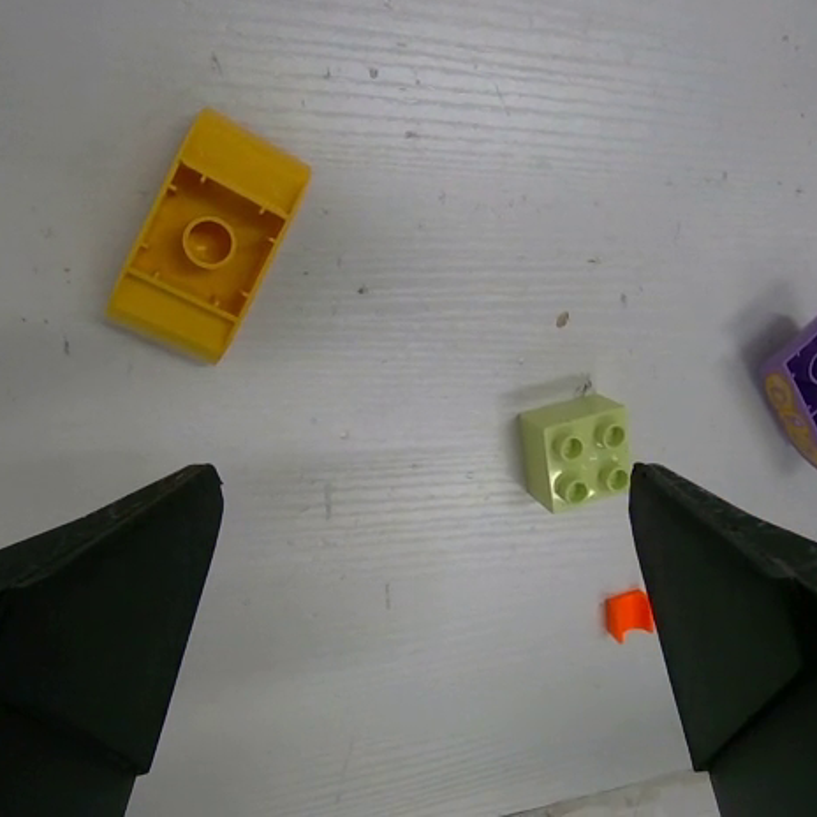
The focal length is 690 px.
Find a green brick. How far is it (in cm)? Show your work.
Pixel: (576, 439)
Opposite edges: (571, 401), (583, 504)
Apparent size = √((583 - 571)² + (504 - 401)²) = 104 px
Real size ≈ 3.5 cm
Depth = focal length · real size / apparent size = 690 · 3.5 / 104 = 23.2 cm
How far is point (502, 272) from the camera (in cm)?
22.6
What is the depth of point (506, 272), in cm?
22.6
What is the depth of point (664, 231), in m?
0.24
